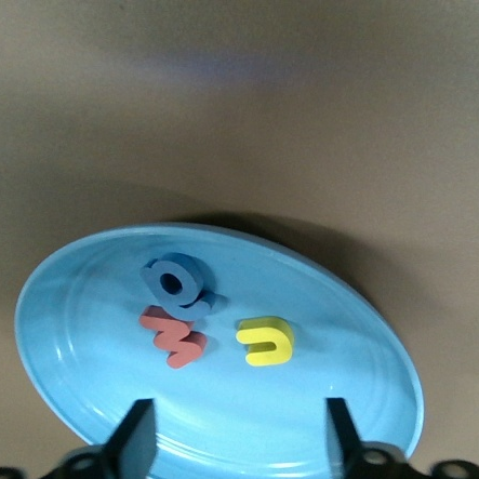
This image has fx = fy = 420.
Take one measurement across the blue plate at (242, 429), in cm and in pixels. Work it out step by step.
True size ≈ 18.6 cm
Edge pixels: (19, 298), (420, 431)
Apparent size = √((420 − 19)² + (431 − 298)²) = 422 px
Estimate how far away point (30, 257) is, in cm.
20.4
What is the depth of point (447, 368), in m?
0.19
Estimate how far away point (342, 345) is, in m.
0.19
